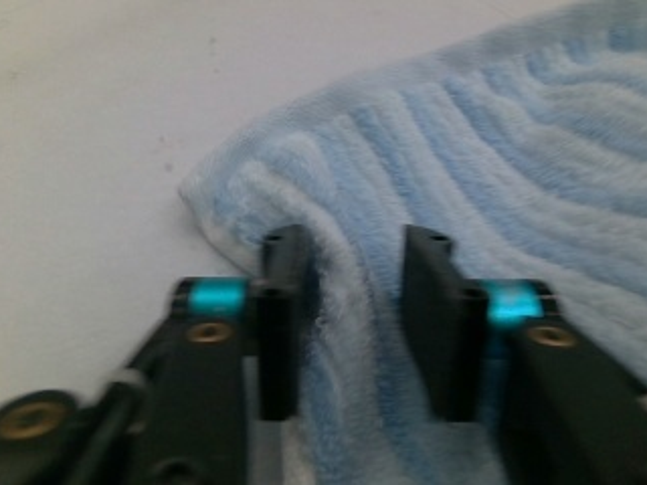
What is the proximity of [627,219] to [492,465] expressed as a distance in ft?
0.229

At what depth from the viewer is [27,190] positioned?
0.415ft

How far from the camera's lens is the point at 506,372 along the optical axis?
2.82 inches

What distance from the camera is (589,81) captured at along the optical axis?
5.81 inches

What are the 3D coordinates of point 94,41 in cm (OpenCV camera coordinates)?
(-8.7, -7.6, 16.3)

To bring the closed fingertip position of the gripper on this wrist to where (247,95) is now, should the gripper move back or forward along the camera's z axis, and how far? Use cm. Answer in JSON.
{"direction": "forward", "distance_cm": 3.7}

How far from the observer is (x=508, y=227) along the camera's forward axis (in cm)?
10.9

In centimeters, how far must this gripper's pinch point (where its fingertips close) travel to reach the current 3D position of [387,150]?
3.7

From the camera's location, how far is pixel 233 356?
0.203ft

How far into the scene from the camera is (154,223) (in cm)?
12.3

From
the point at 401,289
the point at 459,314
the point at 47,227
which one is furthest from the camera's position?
the point at 47,227

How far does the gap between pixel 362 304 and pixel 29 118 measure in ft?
0.420

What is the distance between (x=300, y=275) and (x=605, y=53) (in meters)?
0.151

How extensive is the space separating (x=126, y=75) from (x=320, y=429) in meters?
0.138

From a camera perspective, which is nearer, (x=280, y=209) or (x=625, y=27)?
(x=280, y=209)

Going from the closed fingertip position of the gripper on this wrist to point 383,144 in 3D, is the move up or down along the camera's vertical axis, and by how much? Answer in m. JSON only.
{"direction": "up", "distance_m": 0.036}

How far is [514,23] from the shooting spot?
0.161 meters

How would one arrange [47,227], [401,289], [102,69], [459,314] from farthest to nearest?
[102,69] → [47,227] → [401,289] → [459,314]

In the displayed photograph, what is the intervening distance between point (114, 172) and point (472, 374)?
11.4 centimetres

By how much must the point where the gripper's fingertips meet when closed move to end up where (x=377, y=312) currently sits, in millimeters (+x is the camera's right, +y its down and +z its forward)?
(6, 8, -18)

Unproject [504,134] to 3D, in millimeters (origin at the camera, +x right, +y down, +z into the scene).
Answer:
(54, -32, 132)

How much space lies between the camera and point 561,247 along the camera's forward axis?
10.4 cm

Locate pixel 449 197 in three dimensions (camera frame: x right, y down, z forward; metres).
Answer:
(0.033, -0.012, 0.115)

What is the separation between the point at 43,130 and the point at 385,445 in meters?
0.139

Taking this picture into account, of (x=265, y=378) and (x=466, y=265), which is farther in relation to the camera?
(x=466, y=265)

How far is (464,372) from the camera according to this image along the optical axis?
0.075 m

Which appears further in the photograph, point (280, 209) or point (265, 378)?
point (280, 209)
